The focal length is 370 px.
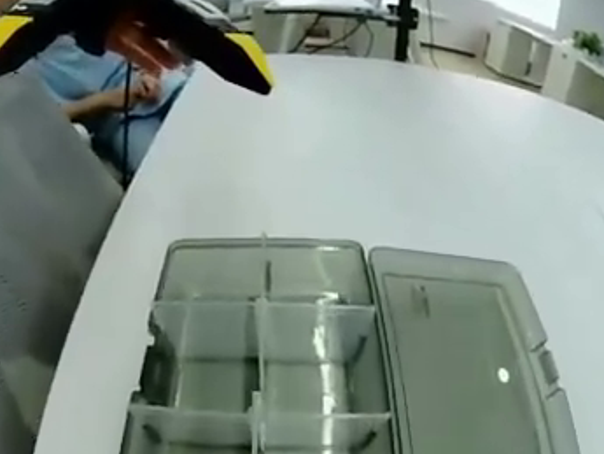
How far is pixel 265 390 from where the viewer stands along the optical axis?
0.19 metres

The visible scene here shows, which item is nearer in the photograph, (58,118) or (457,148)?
(58,118)

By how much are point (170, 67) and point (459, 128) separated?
396 mm

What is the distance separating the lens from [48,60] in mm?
889

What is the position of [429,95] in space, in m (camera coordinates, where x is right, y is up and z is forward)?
(0.219, 0.231, 0.583)

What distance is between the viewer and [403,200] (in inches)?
13.27

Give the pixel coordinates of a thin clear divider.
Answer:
(256, 444)

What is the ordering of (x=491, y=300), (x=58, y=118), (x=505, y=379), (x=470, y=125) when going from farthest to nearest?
1. (x=470, y=125)
2. (x=58, y=118)
3. (x=491, y=300)
4. (x=505, y=379)

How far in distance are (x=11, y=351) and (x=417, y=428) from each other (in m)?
0.26

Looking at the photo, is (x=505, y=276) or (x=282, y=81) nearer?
(x=505, y=276)

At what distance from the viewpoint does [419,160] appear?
15.70 inches

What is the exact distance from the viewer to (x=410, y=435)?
14.7 centimetres

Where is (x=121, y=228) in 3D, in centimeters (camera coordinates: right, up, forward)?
(-15.3, 0.3, 29.2)

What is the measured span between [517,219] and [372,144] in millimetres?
180

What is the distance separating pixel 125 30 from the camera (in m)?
0.22

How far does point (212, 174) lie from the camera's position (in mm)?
355

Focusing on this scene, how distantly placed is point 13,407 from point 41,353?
5.0 centimetres

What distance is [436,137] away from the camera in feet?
1.49

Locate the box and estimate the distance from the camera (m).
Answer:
[175, 449], 0.158 m
